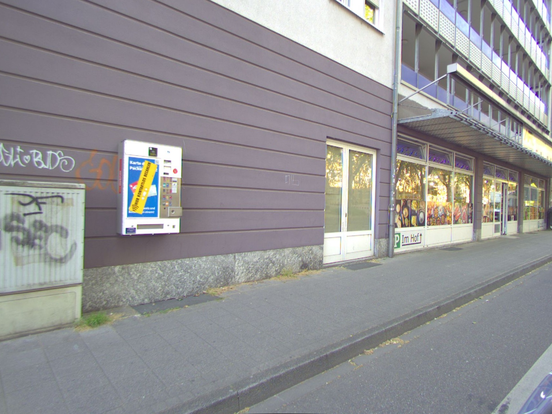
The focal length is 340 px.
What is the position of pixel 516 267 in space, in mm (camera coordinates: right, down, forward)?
(5350, 1297, 7476)

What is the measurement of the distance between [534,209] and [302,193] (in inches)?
737

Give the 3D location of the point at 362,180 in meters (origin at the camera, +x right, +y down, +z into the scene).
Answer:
(1.93, -0.56, 7.60)

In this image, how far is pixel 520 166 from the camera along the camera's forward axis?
15860mm

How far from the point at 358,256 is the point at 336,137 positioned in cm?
253

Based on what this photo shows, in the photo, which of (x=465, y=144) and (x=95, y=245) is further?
(x=465, y=144)

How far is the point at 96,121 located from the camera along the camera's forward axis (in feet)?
12.7

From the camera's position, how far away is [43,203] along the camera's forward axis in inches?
130

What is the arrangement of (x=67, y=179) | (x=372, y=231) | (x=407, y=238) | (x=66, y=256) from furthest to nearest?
(x=407, y=238) > (x=372, y=231) > (x=67, y=179) > (x=66, y=256)

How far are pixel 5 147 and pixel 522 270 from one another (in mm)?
9266

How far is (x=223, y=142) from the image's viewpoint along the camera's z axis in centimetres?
498

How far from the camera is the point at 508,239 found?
12771 millimetres

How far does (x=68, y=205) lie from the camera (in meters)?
3.43

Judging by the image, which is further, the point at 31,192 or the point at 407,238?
the point at 407,238

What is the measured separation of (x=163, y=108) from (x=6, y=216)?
6.69 ft

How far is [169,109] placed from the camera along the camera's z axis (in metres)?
4.44

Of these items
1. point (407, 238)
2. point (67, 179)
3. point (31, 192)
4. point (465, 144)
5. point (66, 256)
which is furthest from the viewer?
point (465, 144)

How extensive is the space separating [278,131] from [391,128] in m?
3.66

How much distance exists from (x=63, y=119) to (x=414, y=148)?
33.2 feet

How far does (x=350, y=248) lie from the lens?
733cm

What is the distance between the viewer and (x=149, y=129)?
4.25 meters

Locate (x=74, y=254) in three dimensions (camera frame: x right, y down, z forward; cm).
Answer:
(-201, 45, 347)

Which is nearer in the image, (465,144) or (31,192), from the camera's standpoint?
(31,192)
